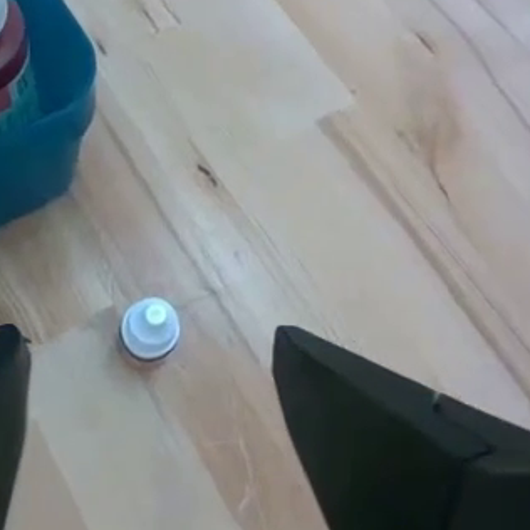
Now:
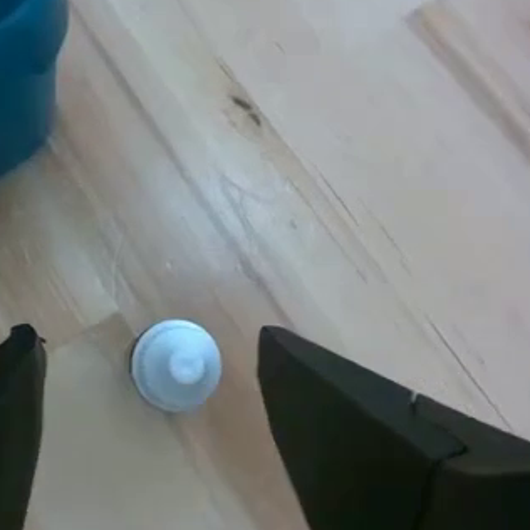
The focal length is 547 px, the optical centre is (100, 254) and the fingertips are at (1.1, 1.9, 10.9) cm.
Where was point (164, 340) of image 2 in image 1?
[144, 308]
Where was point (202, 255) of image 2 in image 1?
[173, 272]
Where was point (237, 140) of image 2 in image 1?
[200, 194]
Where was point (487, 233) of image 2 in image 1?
[367, 265]
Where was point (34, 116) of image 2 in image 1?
[65, 171]
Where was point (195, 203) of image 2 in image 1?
[170, 235]
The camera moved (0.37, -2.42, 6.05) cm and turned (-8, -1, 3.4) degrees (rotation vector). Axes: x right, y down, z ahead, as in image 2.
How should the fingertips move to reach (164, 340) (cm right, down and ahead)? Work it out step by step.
Match in image 1: (144, 308)
Lens distortion: small
With the camera's turn undone = (144, 308) rotated by (8, 1, -3.4) degrees = (154, 229)
Disparity in y = 229 − 340 = -111 px
Pixels from centre = 229 − 254 = -25 px
Depth = (focal length × move down − pixels from centre × move ahead) / disparity = (547 × (-2.42) − (-25) × 6.05) / (-111) = (-1323.74 − (-151.25)) / (-111) = -1172.49 / (-111) = 10.6 cm
Right of the camera = (x − centre x) × depth / focal length = (164 − 100) × 10.6 / 547 = 1.2 cm
Down from the camera = (y − centre y) × depth / focal length = (340 − 254) × 10.6 / 547 = 1.7 cm
Offset = (right, down, depth) − fingertips = (1.2, 1.7, 10.6) − (1.1, 1.9, 10.9) = (0.1, -0.2, -0.3) cm
If I closed now, would that point be between the fingertips? yes
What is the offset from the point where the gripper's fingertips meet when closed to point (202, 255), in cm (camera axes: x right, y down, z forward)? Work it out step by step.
Match in image 1: (173, 272)
Lens distortion: small
With the camera's turn undone = (173, 272) rotated by (8, 1, -3.4) degrees = (182, 191)
Disparity in y = 191 − 255 = -64 px
Pixels from centre = 191 − 254 = -63 px
Depth = (focal length × move down − pixels from centre × move ahead) / disparity = (547 × (-2.42) − (-63) × 6.05) / (-64) = (-1323.74 − (-381.15)) / (-64) = -942.59 / (-64) = 14.7 cm
Right of the camera = (x − centre x) × depth / focal length = (202 − 100) × 14.7 / 547 = 2.7 cm
Down from the camera = (y − centre y) × depth / focal length = (255 − 254) × 14.7 / 547 = 0.0 cm
Offset = (right, down, depth) − fingertips = (2.7, 0.0, 14.7) − (1.1, 1.9, 10.9) = (1.6, -1.9, 3.8) cm
If I closed now, would that point be between the fingertips? no
